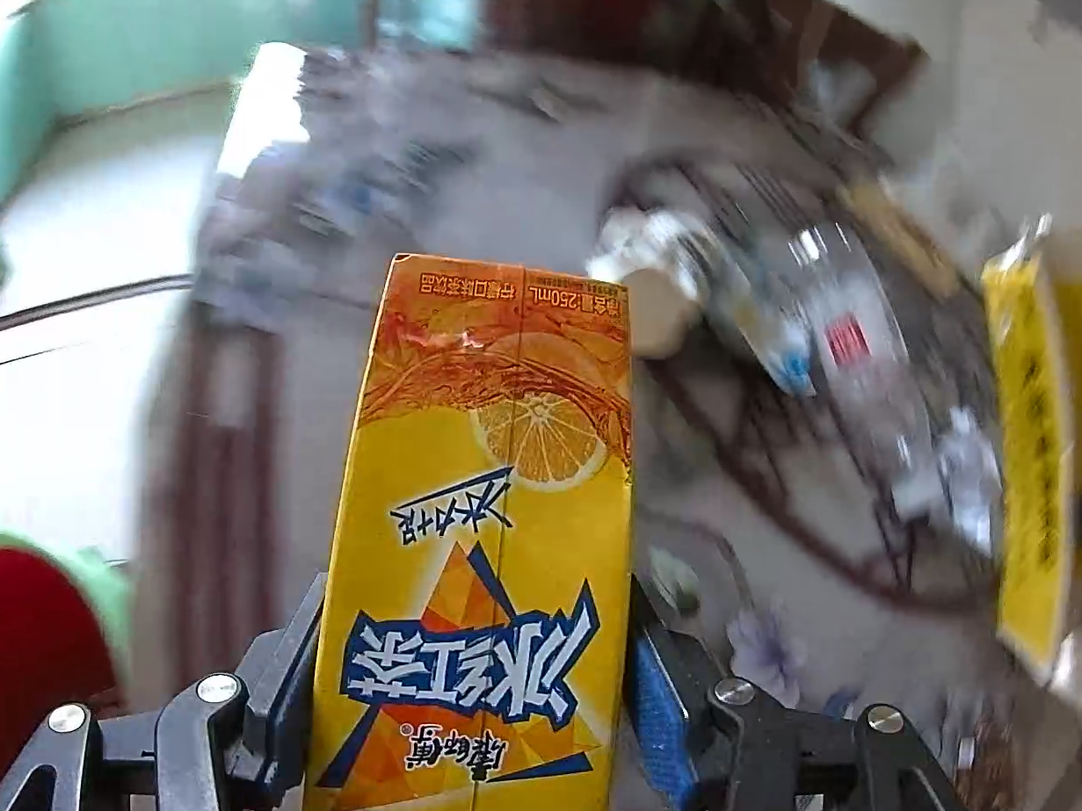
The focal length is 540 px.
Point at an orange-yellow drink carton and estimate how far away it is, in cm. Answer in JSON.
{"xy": [470, 656], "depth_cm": 8.8}
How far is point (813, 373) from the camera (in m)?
0.281
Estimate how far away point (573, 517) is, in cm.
10.0
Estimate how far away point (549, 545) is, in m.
0.097
